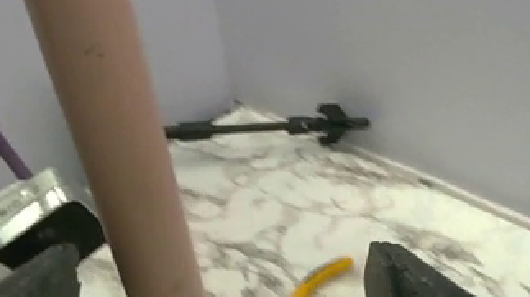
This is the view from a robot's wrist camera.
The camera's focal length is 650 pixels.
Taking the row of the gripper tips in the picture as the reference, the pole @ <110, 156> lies above it.
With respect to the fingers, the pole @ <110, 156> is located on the left.
